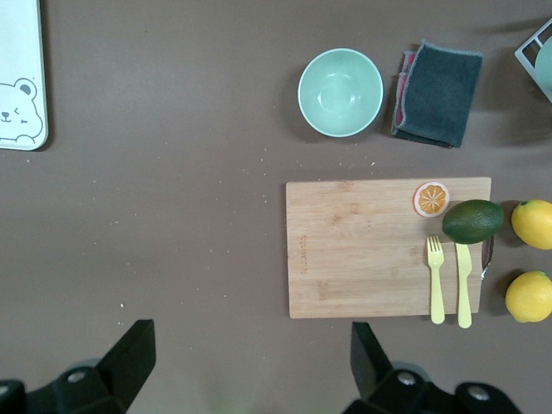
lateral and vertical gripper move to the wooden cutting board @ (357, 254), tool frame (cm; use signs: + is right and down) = (+14.6, +6.1)
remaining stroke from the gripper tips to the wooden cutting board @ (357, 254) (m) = 0.385
